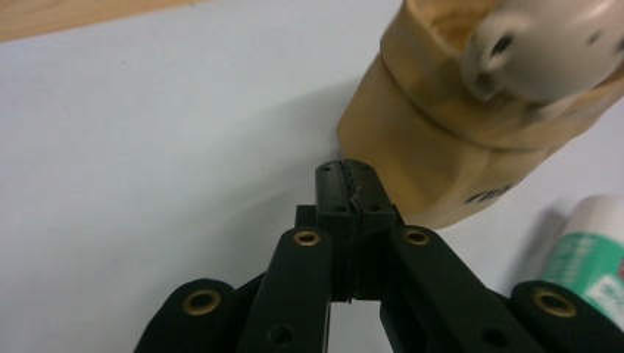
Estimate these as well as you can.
Any idea how far the tan paper-like cup located at (427,147) is from the green-and-white glue stick located at (598,255)? Use cm. Answer: That's roughly 7.8 cm.
Checking: how far is the tan paper-like cup located at (427,147) from my camera right now? Use cm. Answer: 9.9 cm from the camera.
Depth to the green-and-white glue stick located at (598,255), please. Use cm. Answer: Close to 11.3 cm.
Depth estimate for the surface at (554,68), please. Use cm. Answer: Depth: 6.0 cm.
Estimate the distance from the camera to the surface at (518,52). Use cm. Answer: 6.1 cm or so.
whether the surface at (430,290) is farther from the viewer than the surface at (533,252)
True or false? Answer: false
